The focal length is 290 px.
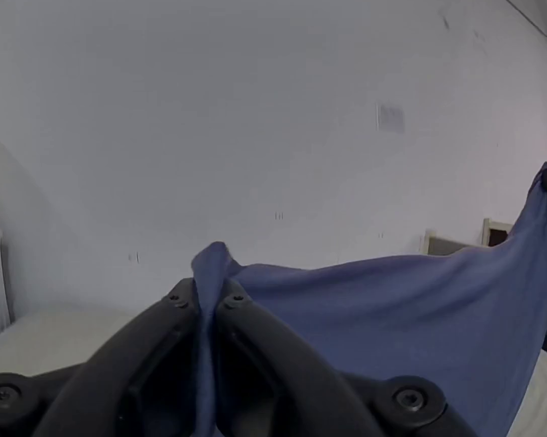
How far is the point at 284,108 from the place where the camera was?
50.24 inches

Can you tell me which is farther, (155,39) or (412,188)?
(412,188)

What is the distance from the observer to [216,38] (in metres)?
1.112

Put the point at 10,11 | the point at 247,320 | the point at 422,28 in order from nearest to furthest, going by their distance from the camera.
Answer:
the point at 247,320 → the point at 10,11 → the point at 422,28

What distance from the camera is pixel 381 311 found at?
0.613 ft

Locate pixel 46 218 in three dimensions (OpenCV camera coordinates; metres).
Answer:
(-0.986, 0.051, 0.997)

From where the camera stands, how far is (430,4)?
155.0 centimetres

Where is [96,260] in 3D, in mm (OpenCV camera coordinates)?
(-762, 219, 1102)

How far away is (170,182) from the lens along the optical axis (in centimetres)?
116.0

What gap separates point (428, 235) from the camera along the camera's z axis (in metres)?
1.608

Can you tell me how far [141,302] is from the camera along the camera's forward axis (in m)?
1.196

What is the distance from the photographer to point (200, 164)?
1.190m

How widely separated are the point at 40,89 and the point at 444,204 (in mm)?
2404

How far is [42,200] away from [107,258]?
39.9cm

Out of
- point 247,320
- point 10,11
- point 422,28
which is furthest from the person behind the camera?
point 422,28

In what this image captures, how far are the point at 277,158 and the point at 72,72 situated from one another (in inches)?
40.76

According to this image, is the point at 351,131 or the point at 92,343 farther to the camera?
the point at 351,131

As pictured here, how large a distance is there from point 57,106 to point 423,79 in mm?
2079

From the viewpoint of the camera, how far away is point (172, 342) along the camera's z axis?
0.075 meters

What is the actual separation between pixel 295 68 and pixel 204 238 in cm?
91.7

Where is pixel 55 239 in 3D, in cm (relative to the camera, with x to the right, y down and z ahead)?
(-94.7, 14.3, 102.5)

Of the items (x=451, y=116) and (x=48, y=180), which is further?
(x=451, y=116)

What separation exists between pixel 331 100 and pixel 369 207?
593 millimetres
